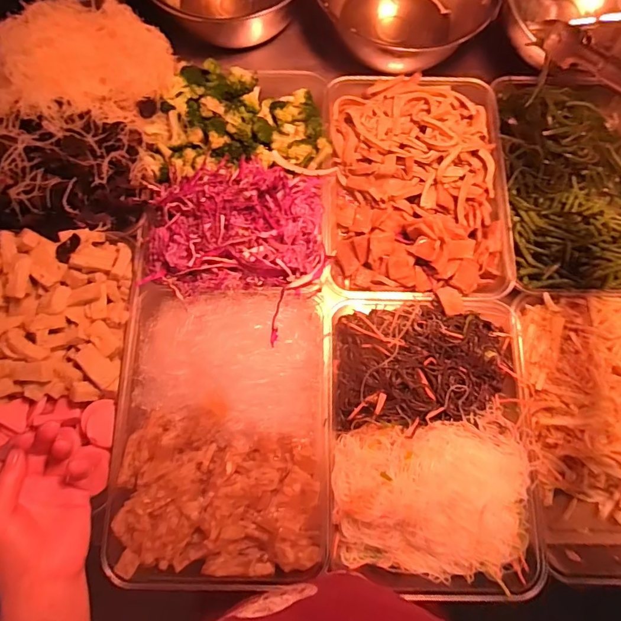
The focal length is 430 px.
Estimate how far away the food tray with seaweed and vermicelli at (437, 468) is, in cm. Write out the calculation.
Edge pixels: (433, 301), (433, 600)
Real span ≈ 37.9 cm
Span in the image = 600 − 301 = 299 px
Distance = focal length × real span / span in the image = 430 × 37.9 / 299 = 54.5 cm
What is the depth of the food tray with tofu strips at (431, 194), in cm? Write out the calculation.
Edge pixels: (448, 78), (448, 310)
Real span ≈ 34.3 cm
Span in the image = 310 − 78 = 232 px
Distance = focal length × real span / span in the image = 430 × 34.3 / 232 = 63.6 cm
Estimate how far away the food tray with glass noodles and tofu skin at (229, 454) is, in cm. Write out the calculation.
Edge pixels: (220, 292), (220, 588)
Real span ≈ 37.4 cm
Span in the image = 588 − 292 = 296 px
Distance = focal length × real span / span in the image = 430 × 37.4 / 296 = 54.3 cm
